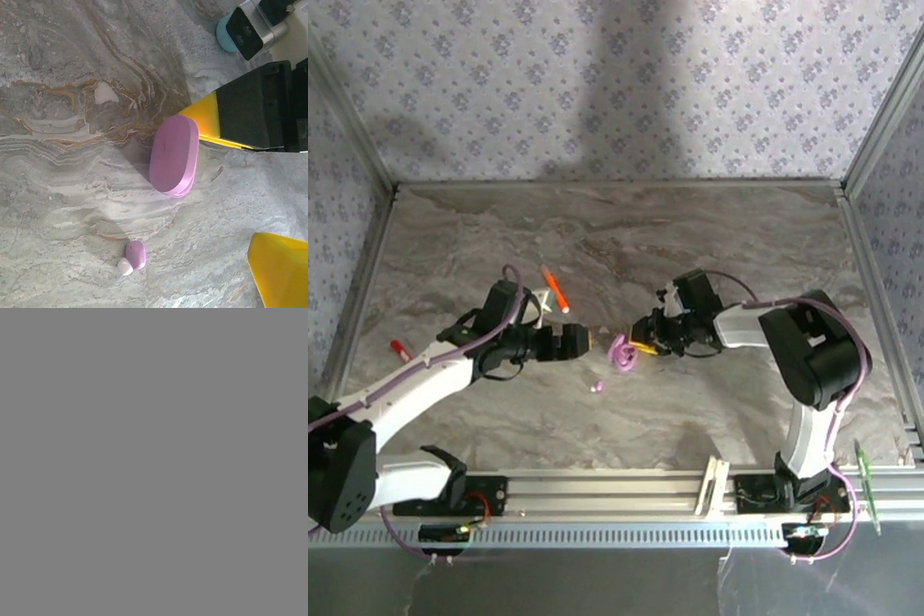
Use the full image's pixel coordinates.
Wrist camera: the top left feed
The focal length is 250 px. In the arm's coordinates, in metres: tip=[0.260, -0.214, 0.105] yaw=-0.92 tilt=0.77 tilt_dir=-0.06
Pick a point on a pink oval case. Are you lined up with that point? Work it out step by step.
Pink oval case: pixel (173, 156)
Where the gripper would land, going straight down: (49, 218)
Error right in the picture: about 0.076 m
Error up in the picture: about 0.042 m
Picture right, in the arm's axes = (cos(yaw), sin(yaw)) = (cos(-0.92), sin(-0.92)) = (0.606, -0.796)
Picture up, in the arm's axes = (-sin(yaw), cos(yaw)) = (0.796, 0.606)
Move = error right * picture right + error up * picture up = 0.076 * (0.606, -0.796) + 0.042 * (0.796, 0.606) = (0.079, -0.035) m
Target = tip + move = (0.260, -0.214) + (0.079, -0.035) = (0.339, -0.249) m
Distance to move = sqrt(0.079^2 + (-0.035)^2) = 0.086 m
Lined up (within 0.02 m)? 0.086 >= 0.02, so no
